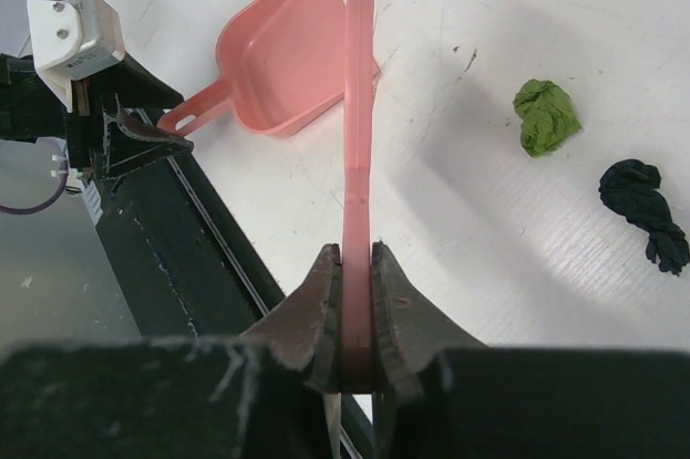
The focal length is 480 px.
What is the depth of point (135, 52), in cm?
57.7
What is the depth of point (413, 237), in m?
0.340
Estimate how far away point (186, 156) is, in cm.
49.4
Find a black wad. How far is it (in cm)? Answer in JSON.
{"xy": [646, 214], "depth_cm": 25.7}
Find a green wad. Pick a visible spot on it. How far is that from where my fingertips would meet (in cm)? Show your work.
Where the fingertips would meet: pixel (358, 255), depth ≈ 14.9 cm
Green wad: pixel (545, 116), depth ≈ 28.7 cm
Forward = object depth - fingertip depth = 28.7 - 14.9 = 13.8 cm
Right of the fingertips ≈ 11.1 cm
Down from the fingertips ≈ -6.7 cm
Distance = √(forward² + right² + down²) = √(13.8² + 11.1² + (-6.7)²) = 18.9 cm
